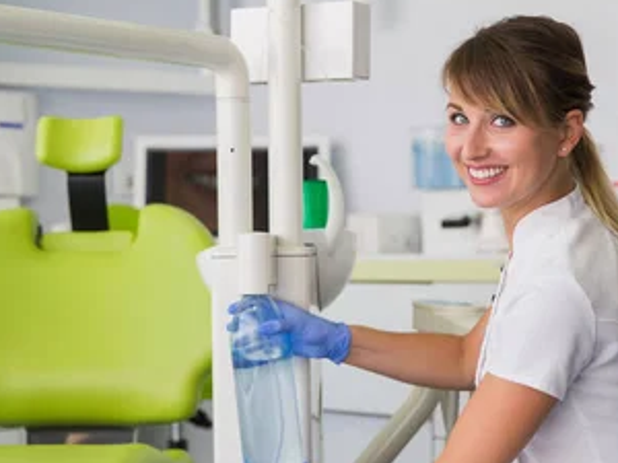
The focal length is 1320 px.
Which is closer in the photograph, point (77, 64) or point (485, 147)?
point (485, 147)

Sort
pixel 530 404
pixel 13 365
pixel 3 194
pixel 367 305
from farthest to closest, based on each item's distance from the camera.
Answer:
pixel 3 194, pixel 367 305, pixel 13 365, pixel 530 404

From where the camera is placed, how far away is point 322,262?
1.72m

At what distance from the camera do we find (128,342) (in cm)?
224

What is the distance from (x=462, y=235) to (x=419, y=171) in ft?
1.28

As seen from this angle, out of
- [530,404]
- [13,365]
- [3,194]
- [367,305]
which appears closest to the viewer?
[530,404]

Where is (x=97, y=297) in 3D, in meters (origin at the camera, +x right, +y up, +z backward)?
(-0.37, -0.11, -2.27)

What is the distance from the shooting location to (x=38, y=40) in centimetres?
155

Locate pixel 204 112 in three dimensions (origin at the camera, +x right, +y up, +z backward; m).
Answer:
(-0.39, 0.45, -4.95)

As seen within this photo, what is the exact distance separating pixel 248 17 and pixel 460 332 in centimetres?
87

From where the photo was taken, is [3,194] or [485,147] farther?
[3,194]

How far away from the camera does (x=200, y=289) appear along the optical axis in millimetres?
2262

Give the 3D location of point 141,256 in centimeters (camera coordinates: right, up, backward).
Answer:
(-30, -4, -232)

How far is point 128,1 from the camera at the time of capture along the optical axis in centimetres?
486

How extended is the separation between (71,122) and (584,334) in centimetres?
106

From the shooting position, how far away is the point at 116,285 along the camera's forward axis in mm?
2281

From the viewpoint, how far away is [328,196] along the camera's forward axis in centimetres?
183

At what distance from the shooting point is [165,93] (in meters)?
4.85

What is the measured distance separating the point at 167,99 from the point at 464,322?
271 cm

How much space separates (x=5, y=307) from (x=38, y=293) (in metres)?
0.06

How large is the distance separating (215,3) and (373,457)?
9.49ft

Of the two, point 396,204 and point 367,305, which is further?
point 396,204

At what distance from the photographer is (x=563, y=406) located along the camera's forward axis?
1.55 m
